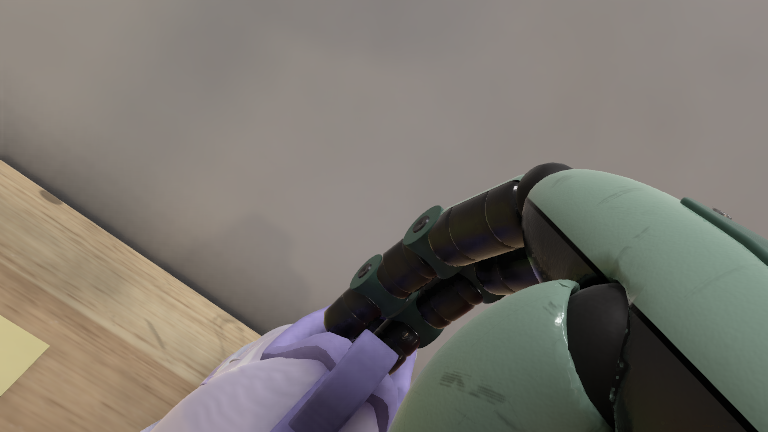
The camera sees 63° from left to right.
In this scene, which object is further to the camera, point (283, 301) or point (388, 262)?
point (283, 301)

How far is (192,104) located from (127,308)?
11.8 cm

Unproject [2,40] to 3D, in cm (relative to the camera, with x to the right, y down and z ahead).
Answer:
(-20.2, -9.3, 32.9)

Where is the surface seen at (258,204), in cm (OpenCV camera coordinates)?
(-7.3, -0.7, 36.2)

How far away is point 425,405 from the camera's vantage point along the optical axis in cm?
8.3

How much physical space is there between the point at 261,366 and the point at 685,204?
10.7cm

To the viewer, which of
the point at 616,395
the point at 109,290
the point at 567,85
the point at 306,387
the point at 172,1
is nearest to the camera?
the point at 616,395

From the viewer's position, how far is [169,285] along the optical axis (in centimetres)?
34.7

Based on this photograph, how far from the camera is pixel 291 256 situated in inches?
14.61

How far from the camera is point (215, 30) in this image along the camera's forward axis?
33.8 cm

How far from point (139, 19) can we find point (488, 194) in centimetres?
27.2

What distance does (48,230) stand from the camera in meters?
0.308

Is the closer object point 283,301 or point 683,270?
point 683,270

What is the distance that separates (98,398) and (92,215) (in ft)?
0.502

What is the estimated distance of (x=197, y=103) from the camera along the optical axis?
346 mm

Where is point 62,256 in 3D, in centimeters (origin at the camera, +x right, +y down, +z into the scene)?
(-15.3, 1.9, 29.7)

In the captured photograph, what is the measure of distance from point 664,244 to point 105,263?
301 millimetres

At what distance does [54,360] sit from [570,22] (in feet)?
1.011

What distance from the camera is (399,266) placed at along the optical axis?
6.07 inches

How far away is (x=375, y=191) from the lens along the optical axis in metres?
0.367

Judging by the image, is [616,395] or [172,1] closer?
[616,395]

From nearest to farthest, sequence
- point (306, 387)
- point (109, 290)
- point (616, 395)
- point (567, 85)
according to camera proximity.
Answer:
point (616, 395), point (306, 387), point (109, 290), point (567, 85)

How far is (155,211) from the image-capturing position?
357mm
